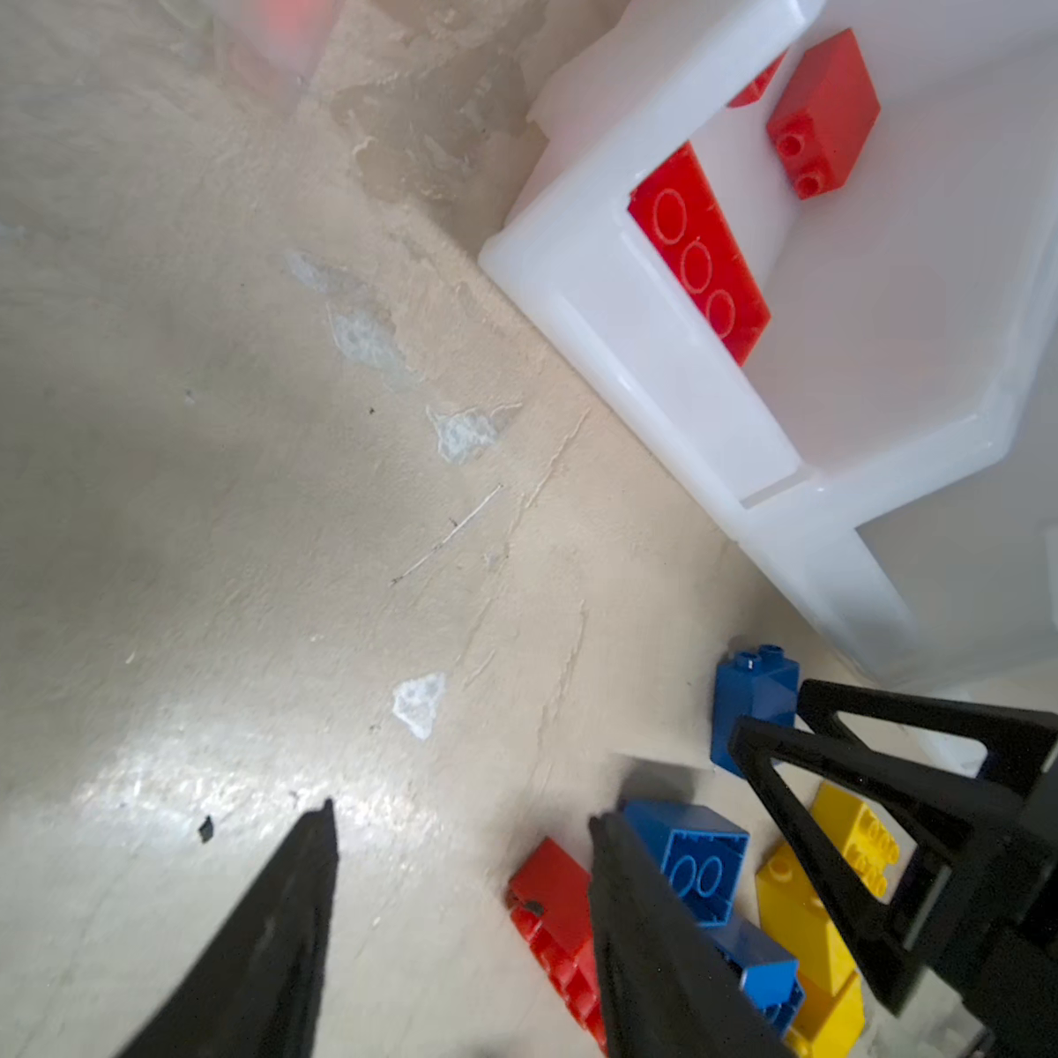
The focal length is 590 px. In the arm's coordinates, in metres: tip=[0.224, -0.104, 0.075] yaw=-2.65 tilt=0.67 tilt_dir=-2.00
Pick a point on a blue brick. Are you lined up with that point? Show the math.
Blue brick: at (756, 689)
Going straight down, the gripper lands at: (316, 711)
Gap right in the image ≈ 0.163 m
Gap up in the image ≈ -0.022 m, ignoring height (the point only appears above the landing spot because of the viewpoint)
Image right, in the arm's axes = (cos(yaw), sin(yaw)) = (cos(-2.65), sin(-2.65)) = (-0.882, -0.472)
Image up, in the arm's axes = (-sin(yaw), cos(yaw)) = (0.472, -0.882)
Move = gap right * image right + gap up * image up = 0.163 * (-0.882, -0.472) + (-0.022) * (0.472, -0.882) = (-0.154, -0.058) m
Target = tip + move = (0.224, -0.104) + (-0.154, -0.058) = (0.070, -0.162) m
Length of the move = sqrt((-0.154)^2 + (-0.058)^2) = 0.165 m
Lined up (within 0.02 m)? 0.165 >= 0.02, so no
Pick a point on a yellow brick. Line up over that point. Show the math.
Yellow brick: at (797, 923)
Going straight down, the gripper lands at: (316, 711)
Gap right in the image ≈ 0.203 m
Gap up in the image ≈ -0.127 m
Image right, in the arm's axes = (cos(yaw), sin(yaw)) = (cos(-2.65), sin(-2.65)) = (-0.882, -0.472)
Image up, in the arm's axes = (-sin(yaw), cos(yaw)) = (0.472, -0.882)
Move = gap right * image right + gap up * image up = 0.203 * (-0.882, -0.472) + (-0.127) * (0.472, -0.882) = (-0.239, 0.016) m
Target = tip + move = (0.224, -0.104) + (-0.239, 0.016) = (-0.015, -0.088) m
Length of the move = sqrt((-0.239)^2 + 0.016^2) = 0.240 m
Lined up before the move (within 0.02 m)? 0.240 >= 0.02, so no
